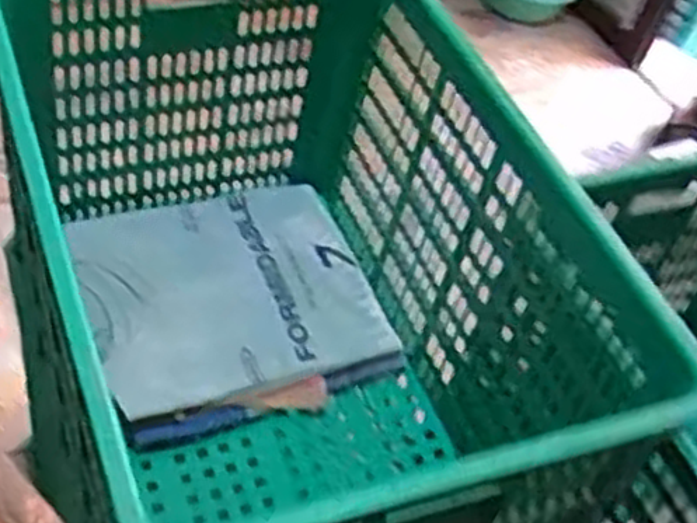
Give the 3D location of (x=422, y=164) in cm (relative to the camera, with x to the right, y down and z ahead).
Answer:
(7.7, -10.2, 105.0)

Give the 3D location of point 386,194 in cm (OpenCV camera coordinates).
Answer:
(4.1, -7.7, 113.5)

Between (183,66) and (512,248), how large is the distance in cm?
40.3

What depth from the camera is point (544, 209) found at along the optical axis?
0.87 m

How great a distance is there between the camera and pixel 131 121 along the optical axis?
3.561 ft

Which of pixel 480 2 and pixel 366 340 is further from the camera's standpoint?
pixel 480 2

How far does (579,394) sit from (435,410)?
284 mm

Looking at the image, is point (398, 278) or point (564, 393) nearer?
point (564, 393)

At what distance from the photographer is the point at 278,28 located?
42.16 inches

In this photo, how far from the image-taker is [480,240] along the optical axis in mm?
965

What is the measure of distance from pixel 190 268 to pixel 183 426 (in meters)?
0.20

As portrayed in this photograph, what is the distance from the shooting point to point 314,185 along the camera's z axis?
1.25m

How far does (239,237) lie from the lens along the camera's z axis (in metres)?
1.18

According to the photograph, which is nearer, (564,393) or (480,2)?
(564,393)

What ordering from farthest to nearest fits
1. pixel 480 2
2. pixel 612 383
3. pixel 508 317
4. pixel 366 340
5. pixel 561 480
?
pixel 480 2 > pixel 366 340 > pixel 508 317 > pixel 612 383 > pixel 561 480

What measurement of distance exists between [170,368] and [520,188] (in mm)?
410

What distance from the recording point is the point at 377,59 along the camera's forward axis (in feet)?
3.54

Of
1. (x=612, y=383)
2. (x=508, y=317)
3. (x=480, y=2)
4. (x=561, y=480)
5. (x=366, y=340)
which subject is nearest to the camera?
(x=561, y=480)

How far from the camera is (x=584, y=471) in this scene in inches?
28.59

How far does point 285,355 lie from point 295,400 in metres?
0.05

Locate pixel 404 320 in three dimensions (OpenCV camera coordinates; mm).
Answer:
(61, 65, 1132)

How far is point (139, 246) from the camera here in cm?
116.1

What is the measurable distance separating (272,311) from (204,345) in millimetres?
94
